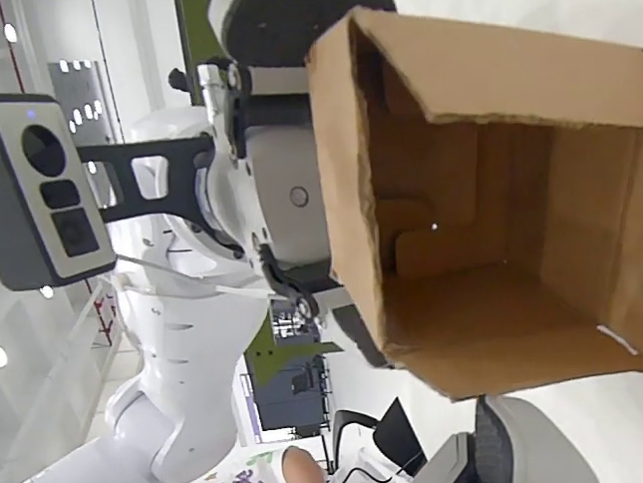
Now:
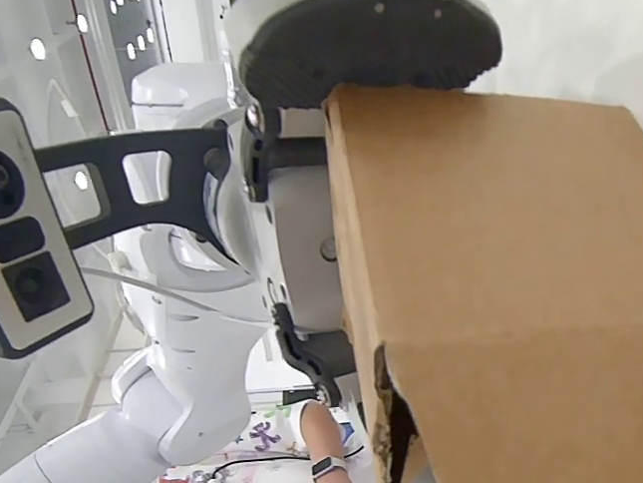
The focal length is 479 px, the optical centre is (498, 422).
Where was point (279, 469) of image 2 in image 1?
out of view
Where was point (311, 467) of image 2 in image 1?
out of view
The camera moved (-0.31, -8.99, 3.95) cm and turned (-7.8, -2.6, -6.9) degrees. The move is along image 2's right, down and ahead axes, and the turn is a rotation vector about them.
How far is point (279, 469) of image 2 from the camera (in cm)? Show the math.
Match in image 1: out of view, so can't triangulate
Estimated depth ≈ 86.3 cm
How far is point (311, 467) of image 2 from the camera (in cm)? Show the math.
Match in image 1: out of view, so can't triangulate
Estimated depth ≈ 87.9 cm
